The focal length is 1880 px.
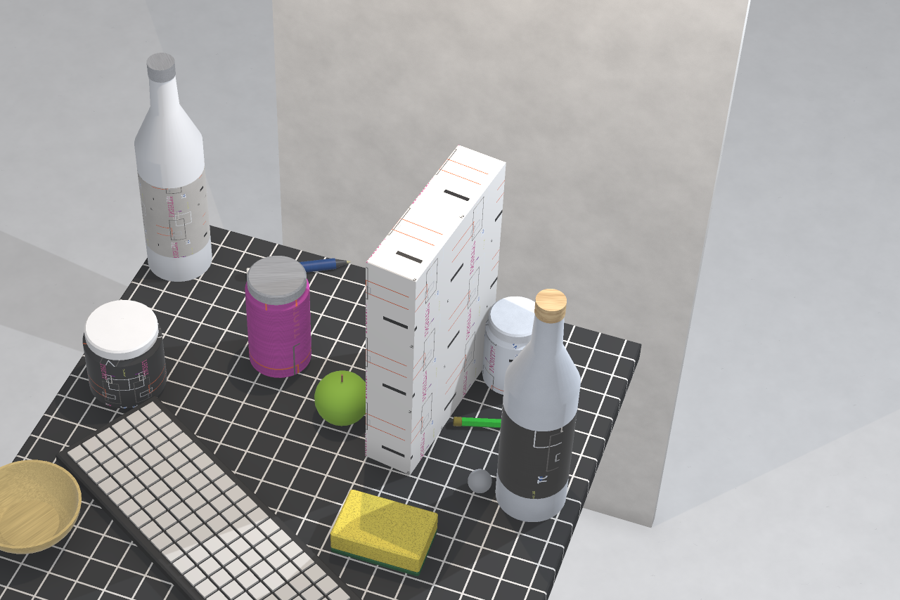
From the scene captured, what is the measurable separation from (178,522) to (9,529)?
0.575 feet

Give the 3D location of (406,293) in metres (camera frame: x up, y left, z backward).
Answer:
(0.006, 0.043, -1.830)

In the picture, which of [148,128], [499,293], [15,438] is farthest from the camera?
[15,438]

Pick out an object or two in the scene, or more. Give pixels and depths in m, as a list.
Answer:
- sponge (384,532): 1.936 m
- bottle (538,418): 1.868 m

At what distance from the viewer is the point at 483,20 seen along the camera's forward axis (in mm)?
2360

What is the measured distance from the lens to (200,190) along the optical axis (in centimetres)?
213.7

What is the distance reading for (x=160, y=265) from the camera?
2203 mm

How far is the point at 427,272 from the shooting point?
1.832 m

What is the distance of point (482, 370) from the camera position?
2118 mm

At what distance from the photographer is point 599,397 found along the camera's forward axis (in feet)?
6.939

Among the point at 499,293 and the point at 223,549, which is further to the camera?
the point at 499,293

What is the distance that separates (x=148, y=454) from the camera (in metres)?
2.015

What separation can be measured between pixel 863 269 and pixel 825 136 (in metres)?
0.357

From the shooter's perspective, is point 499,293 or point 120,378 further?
point 499,293

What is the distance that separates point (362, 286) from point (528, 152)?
15.03 inches

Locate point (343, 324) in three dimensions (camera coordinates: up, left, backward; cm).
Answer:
(-2.8, 12.3, -217.9)

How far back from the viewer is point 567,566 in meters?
2.891

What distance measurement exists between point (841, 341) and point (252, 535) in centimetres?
157.1
